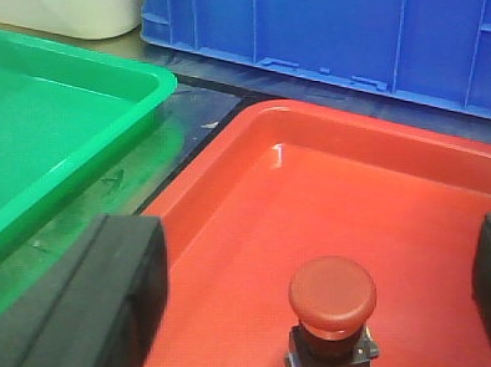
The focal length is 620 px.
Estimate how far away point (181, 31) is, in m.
0.613
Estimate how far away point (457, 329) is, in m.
0.344
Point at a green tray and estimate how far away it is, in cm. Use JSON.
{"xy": [29, 112], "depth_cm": 52.1}
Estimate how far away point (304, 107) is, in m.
0.484
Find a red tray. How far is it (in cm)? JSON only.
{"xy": [299, 182], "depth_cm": 45.0}
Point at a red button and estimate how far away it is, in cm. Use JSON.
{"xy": [333, 292], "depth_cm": 26.7}
